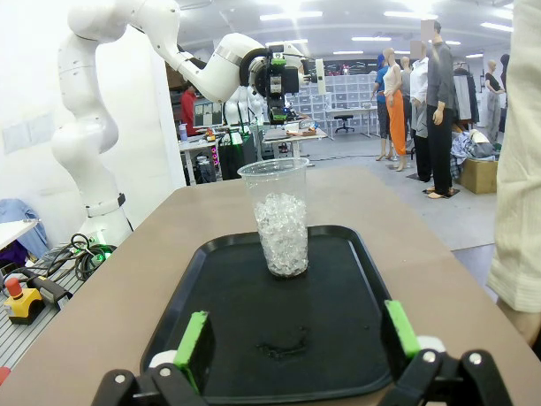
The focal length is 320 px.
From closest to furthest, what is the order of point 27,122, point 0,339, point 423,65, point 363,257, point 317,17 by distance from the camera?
point 363,257 → point 0,339 → point 27,122 → point 423,65 → point 317,17

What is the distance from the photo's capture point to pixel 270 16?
433.3 cm

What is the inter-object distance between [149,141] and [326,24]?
4.257m

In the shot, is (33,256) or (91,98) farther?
(33,256)

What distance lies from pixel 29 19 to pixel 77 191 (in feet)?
4.351

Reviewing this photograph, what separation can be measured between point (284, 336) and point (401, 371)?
22.4 cm

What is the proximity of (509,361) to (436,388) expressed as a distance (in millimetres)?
209

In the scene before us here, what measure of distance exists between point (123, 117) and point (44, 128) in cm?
66.3

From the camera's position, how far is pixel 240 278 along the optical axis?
42.0 cm

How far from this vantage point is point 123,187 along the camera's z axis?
1.914 meters

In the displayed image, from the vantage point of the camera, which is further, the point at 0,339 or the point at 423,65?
the point at 423,65

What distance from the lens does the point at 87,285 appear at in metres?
0.457

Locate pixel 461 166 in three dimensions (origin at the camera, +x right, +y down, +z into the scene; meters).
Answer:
(2.106, -0.413, 3.112)

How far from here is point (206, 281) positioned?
42.4 cm

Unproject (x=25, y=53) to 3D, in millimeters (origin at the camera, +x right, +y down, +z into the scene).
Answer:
(-1689, -1056, 1586)

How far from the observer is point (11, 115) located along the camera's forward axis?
174.2cm

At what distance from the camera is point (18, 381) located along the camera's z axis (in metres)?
0.245

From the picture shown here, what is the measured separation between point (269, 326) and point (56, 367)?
25.4 cm

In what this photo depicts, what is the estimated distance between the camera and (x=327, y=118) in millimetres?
5493

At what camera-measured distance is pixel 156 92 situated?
172.7 centimetres

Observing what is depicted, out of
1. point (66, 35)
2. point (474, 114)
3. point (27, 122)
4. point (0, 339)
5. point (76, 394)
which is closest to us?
point (76, 394)

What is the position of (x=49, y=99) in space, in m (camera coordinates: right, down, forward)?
(-1.466, -0.705, 1.723)

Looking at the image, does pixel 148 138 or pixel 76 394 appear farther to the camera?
pixel 148 138
